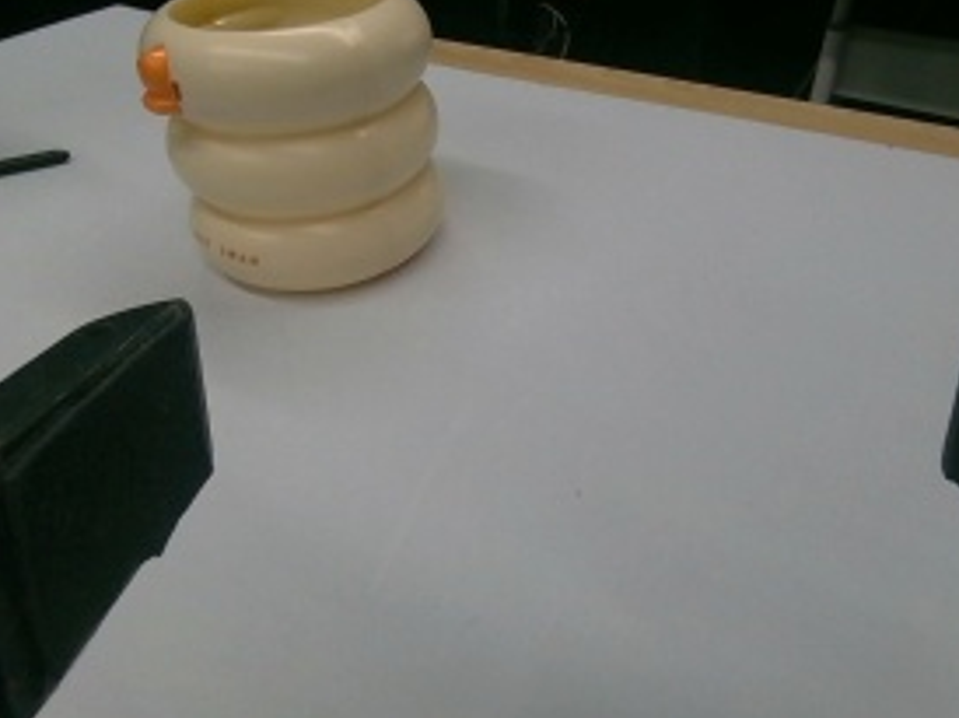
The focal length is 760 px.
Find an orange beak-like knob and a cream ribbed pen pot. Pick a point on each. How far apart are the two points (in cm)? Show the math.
Orange beak-like knob: at (162, 89), depth ~ 24.3 cm
Cream ribbed pen pot: at (281, 54), depth ~ 23.4 cm
Offset in the image plane ~ 4.2 cm
Depth offset = 24.3 - 23.4 = 0.9 cm
Distance = sqrt(offset in the image plane**2 + depth offset**2) = sqrt(4.2**2 + 0.9**2) = 4.3 cm
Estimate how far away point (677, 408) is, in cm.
23.8
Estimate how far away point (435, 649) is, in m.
0.176
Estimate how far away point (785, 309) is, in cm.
27.7
